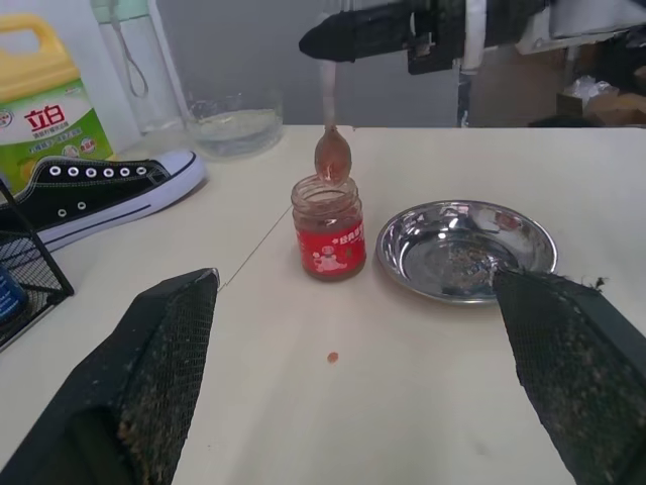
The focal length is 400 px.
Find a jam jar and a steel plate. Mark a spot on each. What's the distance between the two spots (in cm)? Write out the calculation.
Jam jar: at (327, 240), depth: about 31.8 cm
Steel plate: at (465, 247), depth: about 35.5 cm
Offset across the image: about 12.4 cm
Depth offset = 35.5 - 31.8 = 3.7 cm
Distance = sqrt(offset across the image^2 + depth offset^2) = sqrt(12.4^2 + 3.7^2) = 12.9 cm
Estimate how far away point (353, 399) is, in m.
0.25
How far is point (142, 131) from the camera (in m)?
0.62
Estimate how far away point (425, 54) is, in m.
0.24
